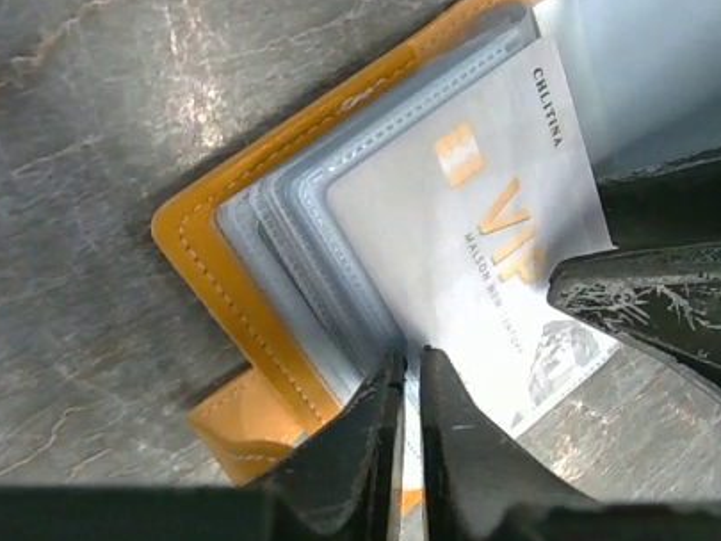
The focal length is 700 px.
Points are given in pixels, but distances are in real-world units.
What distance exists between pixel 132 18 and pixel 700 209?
0.395 ft

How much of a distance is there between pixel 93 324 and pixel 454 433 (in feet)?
0.223

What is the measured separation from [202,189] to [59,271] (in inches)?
1.06

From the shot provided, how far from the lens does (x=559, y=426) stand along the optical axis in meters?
0.205

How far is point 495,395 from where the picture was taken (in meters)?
0.163

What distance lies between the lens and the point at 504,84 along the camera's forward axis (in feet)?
0.434

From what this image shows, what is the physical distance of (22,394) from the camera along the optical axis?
0.125 m

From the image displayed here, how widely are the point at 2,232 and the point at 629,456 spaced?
7.93 inches

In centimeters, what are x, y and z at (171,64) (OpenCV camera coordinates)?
(-3.0, -3.3, 11.6)

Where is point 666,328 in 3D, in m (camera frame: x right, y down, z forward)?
(0.065, 0.012, 0.143)

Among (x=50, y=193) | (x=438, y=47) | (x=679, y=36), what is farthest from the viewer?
(x=679, y=36)

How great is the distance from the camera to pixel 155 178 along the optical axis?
4.80 inches

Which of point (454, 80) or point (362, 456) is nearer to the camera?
point (362, 456)

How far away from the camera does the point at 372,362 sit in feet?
0.483

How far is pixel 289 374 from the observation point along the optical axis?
146 millimetres

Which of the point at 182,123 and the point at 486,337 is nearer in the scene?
the point at 182,123

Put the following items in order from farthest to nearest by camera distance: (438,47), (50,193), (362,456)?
(438,47) > (50,193) > (362,456)

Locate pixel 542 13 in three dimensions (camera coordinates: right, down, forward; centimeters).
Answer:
(3.6, -5.1, 13.7)

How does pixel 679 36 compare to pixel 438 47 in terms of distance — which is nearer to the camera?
pixel 438 47

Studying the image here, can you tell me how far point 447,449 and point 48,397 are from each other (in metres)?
0.076

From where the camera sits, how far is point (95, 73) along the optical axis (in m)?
0.112

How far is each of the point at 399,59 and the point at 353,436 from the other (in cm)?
7.3

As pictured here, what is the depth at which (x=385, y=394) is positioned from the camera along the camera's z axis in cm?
11.7
